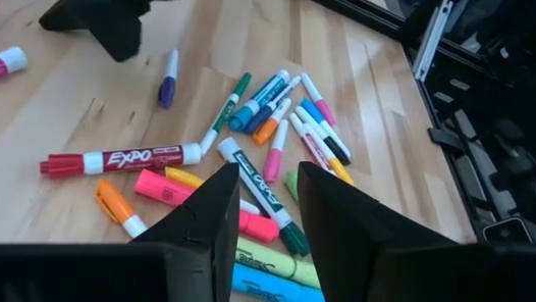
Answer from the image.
**Holding the gripper still, which way must the purple marker at column 168, row 88 be shifted, left or right as the camera sees it, to end up at the gripper?
A: right
B: left**
A: right

**If the robot exchanged the positions of the blue marker at column 267, row 92 and the purple marker at column 168, row 88, would the purple marker at column 168, row 88 appear on the right or left of the blue marker at column 267, row 92?
A: right
B: left**
A: right

**In the camera image, which way should you move to go from the red marker at column 63, row 165 toward the green marker at column 292, row 236, left or right?
A: left
B: right**
B: right

**Which way does the red marker at column 63, row 165 travel if it's shoved outward, away from the photo's middle, left or right?
A: right
B: left**
B: left

**Would a camera move just long enough to touch the blue marker at column 267, row 92 be too short to touch the red marker at column 63, row 165?
A: yes
B: no**
B: no

